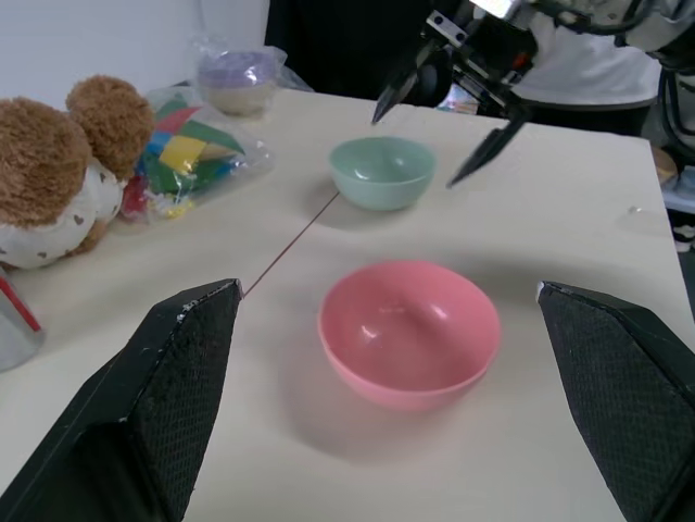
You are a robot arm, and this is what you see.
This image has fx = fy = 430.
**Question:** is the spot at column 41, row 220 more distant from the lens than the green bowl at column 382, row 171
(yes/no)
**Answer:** No.

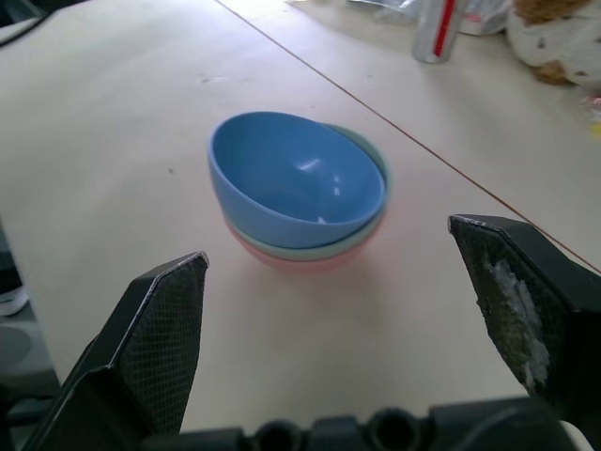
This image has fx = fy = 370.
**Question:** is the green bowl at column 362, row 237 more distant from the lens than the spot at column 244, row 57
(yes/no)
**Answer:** No.

